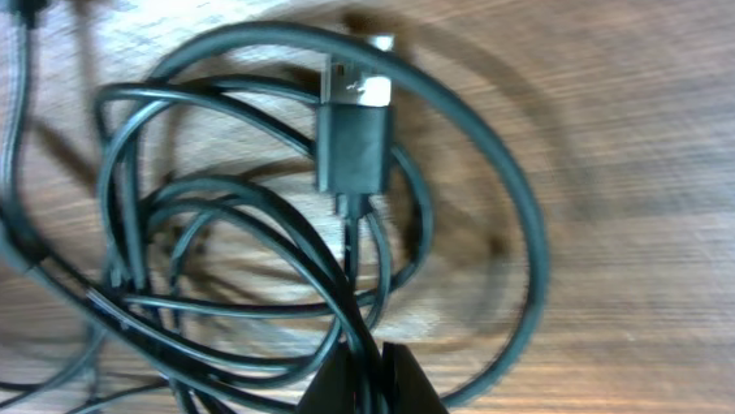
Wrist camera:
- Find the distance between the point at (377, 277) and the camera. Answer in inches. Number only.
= 4.1
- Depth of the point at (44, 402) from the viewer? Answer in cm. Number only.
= 20.7
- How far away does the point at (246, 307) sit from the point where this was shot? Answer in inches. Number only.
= 4.9
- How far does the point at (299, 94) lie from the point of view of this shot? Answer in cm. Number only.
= 8.6
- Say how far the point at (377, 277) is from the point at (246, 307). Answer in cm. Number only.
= 4.5
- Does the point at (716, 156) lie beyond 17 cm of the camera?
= No.
